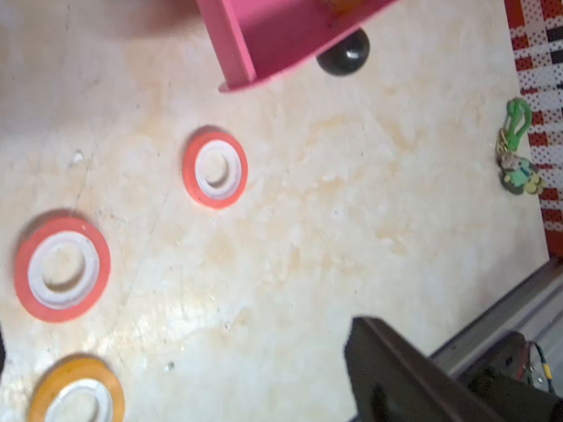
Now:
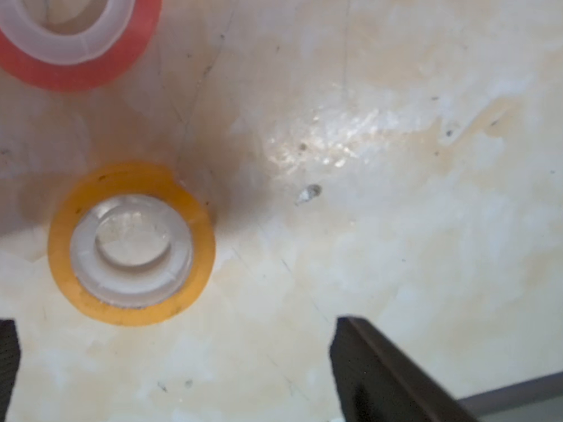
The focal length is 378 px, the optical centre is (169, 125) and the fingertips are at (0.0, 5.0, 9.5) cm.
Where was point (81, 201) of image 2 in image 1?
[54, 387]
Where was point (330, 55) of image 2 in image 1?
[175, 294]
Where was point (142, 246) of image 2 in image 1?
[79, 417]
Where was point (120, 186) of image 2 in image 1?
[76, 375]
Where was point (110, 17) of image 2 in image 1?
[85, 282]
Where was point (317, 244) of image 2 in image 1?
[174, 398]
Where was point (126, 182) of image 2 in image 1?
[79, 372]
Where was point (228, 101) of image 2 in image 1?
[131, 320]
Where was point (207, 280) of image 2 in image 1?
out of view
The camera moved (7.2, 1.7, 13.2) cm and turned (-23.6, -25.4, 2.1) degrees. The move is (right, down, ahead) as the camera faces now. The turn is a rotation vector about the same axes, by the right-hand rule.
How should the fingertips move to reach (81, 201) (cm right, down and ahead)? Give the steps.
Same point in image 1: (54, 387)
Lens distortion: small
With the camera's turn undone = (54, 387) rotated by (23.6, 25.4, -2.1) degrees = (237, 195)
Parallax in x = 237 - 81 = 156 px
Pixels from centre = 237 - 169 = 68 px
Depth = (focal length · move right - pixels from centre · move ahead) / parallax = (378 · 7.2 - 68 · 13.2) / 156 = (2721.6 - 897.6) / 156 = 1824 / 156 = 11.7 cm
Right of the camera ≈ -2.7 cm
Down from the camera ≈ 2.2 cm
Offset = (right, down, depth) - fingertips = (-2.7, 2.2, 11.7) - (0.0, 5.0, 9.5) = (-2.7, -2.8, 2.2) cm
Between the fingers? no
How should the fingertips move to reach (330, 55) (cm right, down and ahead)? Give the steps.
Same point in image 1: (175, 294)
Lens distortion: small, but non-square pixels can throw off triangulation
Estimated depth ≈ 11.4 cm
Right of the camera = (x - centre x) · depth / focal length = (330 - 169) · 11.4 / 378 = 4.9 cm
Down from the camera = (y - centre y) · depth / focal length = (55 - 125) · 11.4 / 378 = -2.1 cm
Offset = (right, down, depth) - fingertips = (4.9, -2.1, 11.4) - (0.0, 5.0, 9.5) = (4.9, -7.1, 1.9) cm
Between the fingers? no
